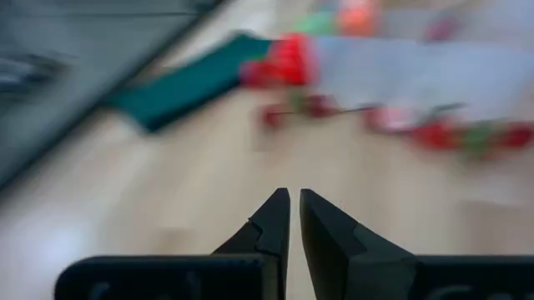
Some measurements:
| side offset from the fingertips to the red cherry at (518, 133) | Right 17.7 centimeters. |
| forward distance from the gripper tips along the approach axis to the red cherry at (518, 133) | 9.8 centimeters. |
